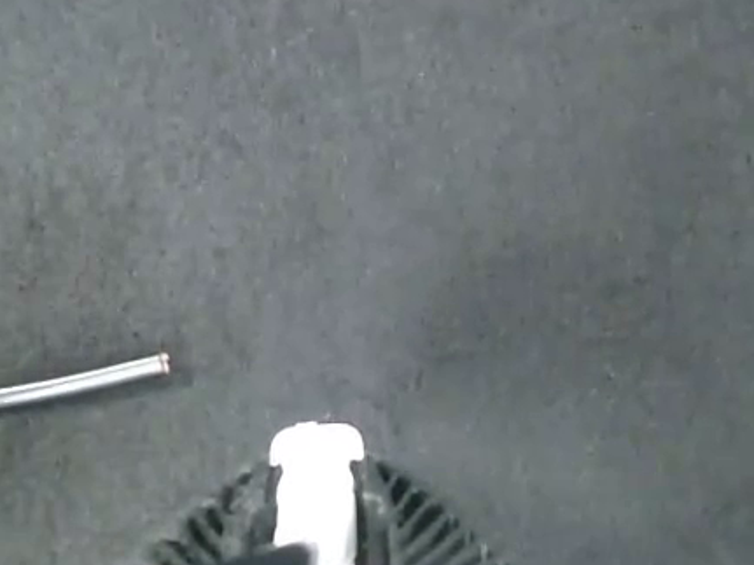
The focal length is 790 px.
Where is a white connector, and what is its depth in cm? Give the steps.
Location: (315, 455)
Opposite edges: (277, 508), (356, 508)
Span in the image = 356 − 277 = 79 px
Physical span ≈ 1.2 cm
Distance from the camera = focal length × physical span / span in the image = 790 × 1.2 / 79 = 12.0 cm
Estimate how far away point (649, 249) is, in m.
0.18
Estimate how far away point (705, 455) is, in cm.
18.2
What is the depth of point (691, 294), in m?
0.18
